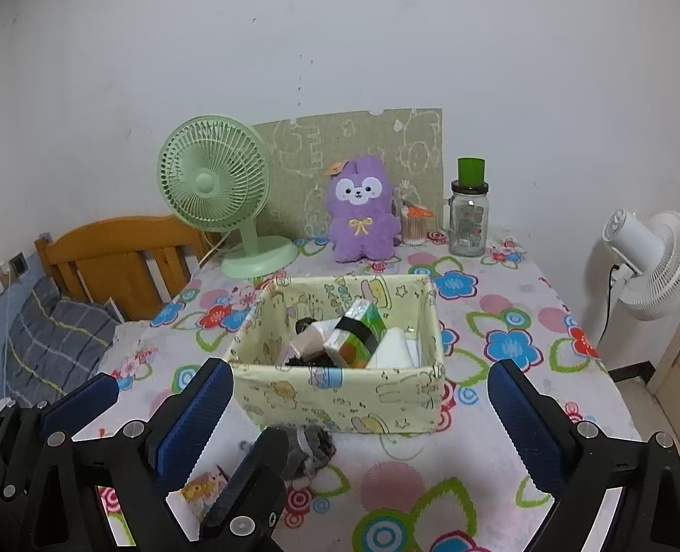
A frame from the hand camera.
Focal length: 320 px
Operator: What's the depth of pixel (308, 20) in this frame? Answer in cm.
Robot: 50.6 cm
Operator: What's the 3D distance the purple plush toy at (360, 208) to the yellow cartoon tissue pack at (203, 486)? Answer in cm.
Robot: 51.5 cm
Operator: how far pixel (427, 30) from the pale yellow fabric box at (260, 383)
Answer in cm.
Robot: 68.7 cm
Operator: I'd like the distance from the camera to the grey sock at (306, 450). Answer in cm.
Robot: 24.8 cm
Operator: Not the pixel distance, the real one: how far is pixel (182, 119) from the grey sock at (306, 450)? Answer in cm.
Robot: 75.1 cm
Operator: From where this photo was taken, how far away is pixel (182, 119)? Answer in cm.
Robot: 63.9 cm
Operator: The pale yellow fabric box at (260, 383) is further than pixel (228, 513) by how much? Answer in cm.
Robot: 19.4 cm
